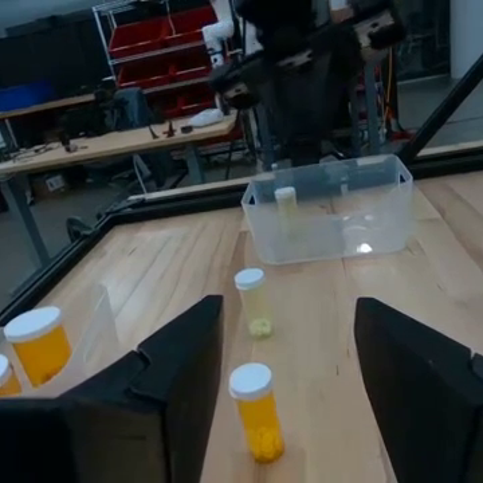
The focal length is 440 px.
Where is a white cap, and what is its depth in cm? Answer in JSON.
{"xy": [250, 383], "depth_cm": 26.1}
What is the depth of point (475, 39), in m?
4.58
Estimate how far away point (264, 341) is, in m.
0.40
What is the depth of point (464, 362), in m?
0.07
